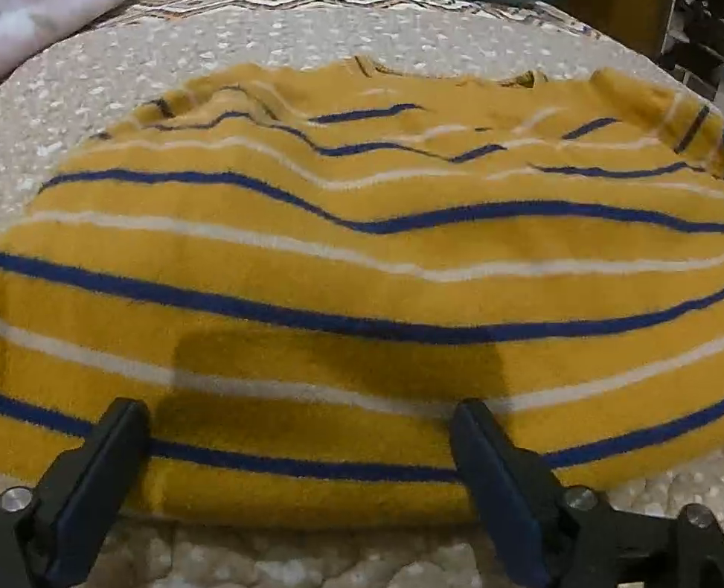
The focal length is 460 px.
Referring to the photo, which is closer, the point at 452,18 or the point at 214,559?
the point at 214,559

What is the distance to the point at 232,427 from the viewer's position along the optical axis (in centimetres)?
10.1

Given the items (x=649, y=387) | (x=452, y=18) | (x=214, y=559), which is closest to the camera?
(x=214, y=559)

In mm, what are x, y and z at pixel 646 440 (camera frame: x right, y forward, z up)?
(84, 110, -42)

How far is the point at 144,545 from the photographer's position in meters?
0.091

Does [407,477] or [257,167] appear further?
[257,167]

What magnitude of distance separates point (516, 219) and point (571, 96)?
17.7cm

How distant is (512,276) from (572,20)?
81.3cm

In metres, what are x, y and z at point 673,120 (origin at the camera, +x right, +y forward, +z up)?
(0.211, 0.235, 0.109)

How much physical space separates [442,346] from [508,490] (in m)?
0.046

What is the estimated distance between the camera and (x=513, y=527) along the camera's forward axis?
7.4 cm

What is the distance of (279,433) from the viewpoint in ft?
0.337

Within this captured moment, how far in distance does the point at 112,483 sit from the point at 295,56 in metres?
0.355

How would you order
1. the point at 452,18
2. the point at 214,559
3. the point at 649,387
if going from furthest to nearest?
the point at 452,18 > the point at 649,387 > the point at 214,559

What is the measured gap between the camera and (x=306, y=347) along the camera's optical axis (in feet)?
0.361

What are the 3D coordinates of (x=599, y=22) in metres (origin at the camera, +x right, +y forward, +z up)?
(1.517, 2.162, 1.605)

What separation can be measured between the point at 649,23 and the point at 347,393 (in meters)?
2.734

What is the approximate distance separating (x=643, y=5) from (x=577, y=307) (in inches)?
107.36

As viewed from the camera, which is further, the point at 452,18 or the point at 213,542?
the point at 452,18

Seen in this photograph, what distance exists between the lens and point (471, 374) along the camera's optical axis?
117mm

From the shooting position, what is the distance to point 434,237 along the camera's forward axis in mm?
136

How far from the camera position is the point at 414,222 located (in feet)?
0.454

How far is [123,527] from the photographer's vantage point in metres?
0.093
